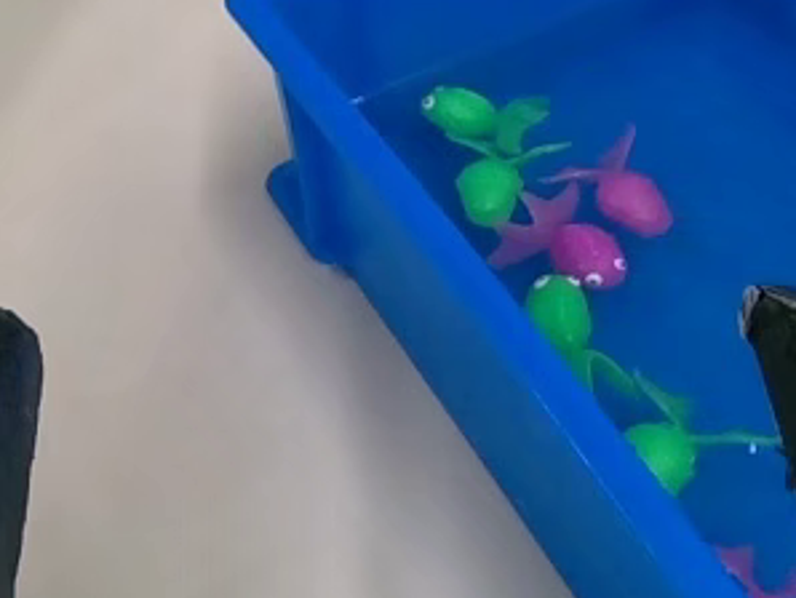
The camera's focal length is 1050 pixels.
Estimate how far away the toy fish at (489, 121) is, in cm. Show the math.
Real size: about 3.4 cm
Opposite edges: (422, 112), (530, 127)
Apparent size = sqrt((530 - 422)^2 + (127 - 112)^2) = 109 px
Distance from the camera = focal length * real size / apparent size = 1050 * 3.4 / 109 = 32.8 cm
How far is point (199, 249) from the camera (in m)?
0.326
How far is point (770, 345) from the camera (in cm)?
9.6
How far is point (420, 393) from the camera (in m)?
0.285
